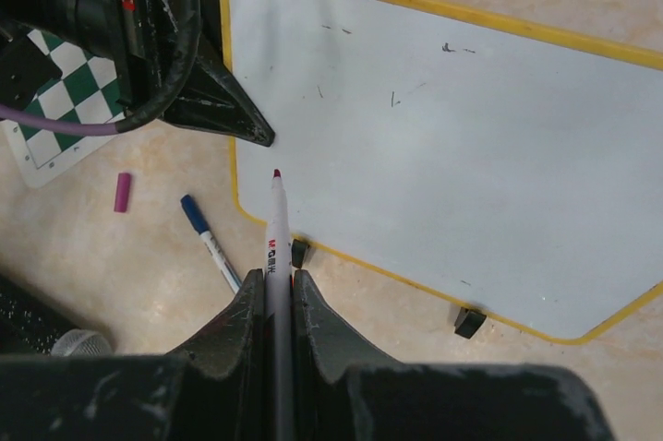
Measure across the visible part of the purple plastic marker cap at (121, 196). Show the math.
True size ~ 4.1 cm
Opposite edges: (120, 212), (125, 173)
Size in pixels = sqrt((125 - 120)**2 + (212 - 173)**2) = 39 px
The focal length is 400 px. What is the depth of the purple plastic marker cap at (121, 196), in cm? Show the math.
Distance = focal length * true size / size in pixels = 400 * 4.1 / 39 = 42.1 cm
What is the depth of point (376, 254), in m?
0.327
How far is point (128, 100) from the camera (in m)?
0.268
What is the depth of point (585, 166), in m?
0.207
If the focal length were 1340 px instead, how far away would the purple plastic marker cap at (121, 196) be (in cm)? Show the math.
Distance = focal length * true size / size in pixels = 1340 * 4.1 / 39 = 140.9 cm
